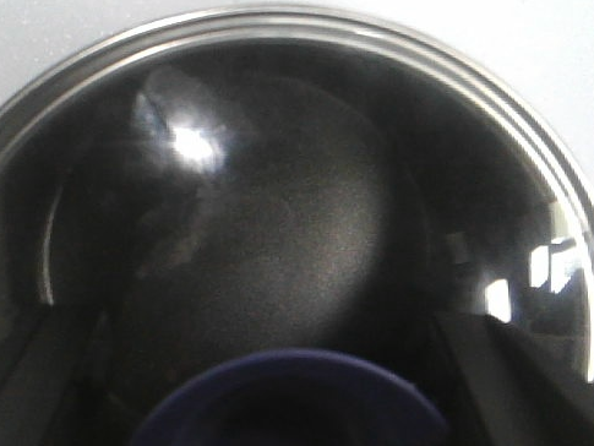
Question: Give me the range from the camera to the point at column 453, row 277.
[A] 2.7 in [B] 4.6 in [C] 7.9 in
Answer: C

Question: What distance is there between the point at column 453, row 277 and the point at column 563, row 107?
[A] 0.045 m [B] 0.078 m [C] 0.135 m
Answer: B

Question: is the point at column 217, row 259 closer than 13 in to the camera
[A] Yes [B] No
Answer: A

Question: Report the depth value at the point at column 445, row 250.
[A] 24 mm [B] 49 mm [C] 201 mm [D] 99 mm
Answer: C

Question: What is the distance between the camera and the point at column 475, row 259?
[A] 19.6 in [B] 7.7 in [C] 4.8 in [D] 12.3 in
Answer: B

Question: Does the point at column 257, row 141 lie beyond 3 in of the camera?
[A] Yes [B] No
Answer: A

